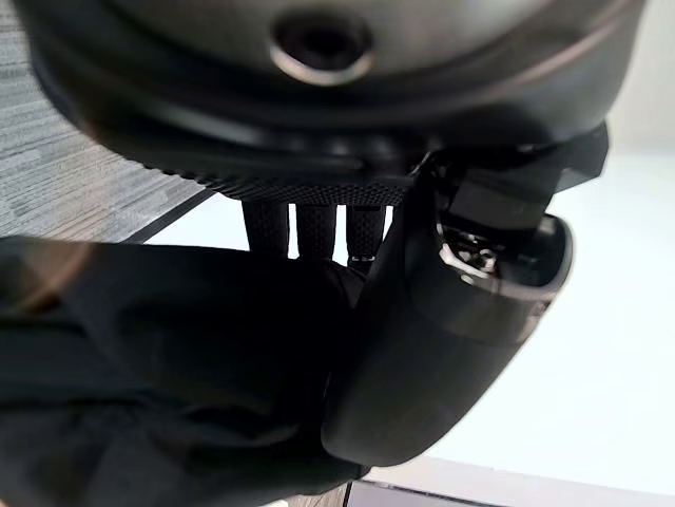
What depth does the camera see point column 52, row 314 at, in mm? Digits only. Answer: 109
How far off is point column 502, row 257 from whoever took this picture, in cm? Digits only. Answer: 6.0
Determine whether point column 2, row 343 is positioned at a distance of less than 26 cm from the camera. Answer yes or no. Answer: Yes
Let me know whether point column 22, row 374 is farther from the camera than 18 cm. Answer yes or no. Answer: No
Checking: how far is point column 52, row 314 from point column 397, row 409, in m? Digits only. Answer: 0.119
